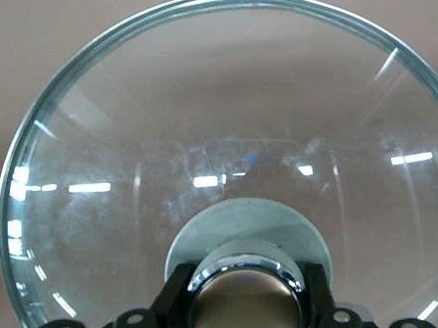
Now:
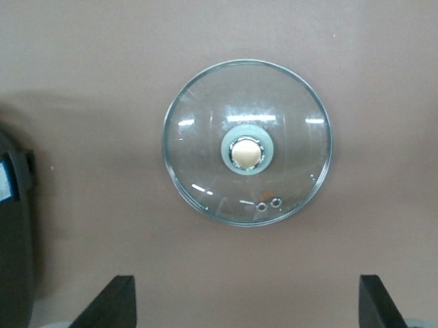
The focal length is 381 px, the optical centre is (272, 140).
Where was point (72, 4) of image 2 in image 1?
out of view
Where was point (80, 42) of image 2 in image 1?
out of view
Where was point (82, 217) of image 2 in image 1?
out of view
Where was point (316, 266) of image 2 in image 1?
hidden
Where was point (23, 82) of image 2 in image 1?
out of view
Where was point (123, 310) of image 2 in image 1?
on the gripper
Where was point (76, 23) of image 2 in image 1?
out of view
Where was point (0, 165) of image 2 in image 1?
out of view
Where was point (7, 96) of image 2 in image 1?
out of view
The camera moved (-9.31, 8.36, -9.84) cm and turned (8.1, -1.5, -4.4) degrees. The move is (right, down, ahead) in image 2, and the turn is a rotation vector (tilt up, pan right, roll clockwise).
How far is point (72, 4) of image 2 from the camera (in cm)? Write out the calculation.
In image 1: out of view, so can't triangulate
Depth ≈ 50.6 cm
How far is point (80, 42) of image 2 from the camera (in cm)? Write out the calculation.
In image 1: out of view, so can't triangulate
Depth ≈ 51.4 cm
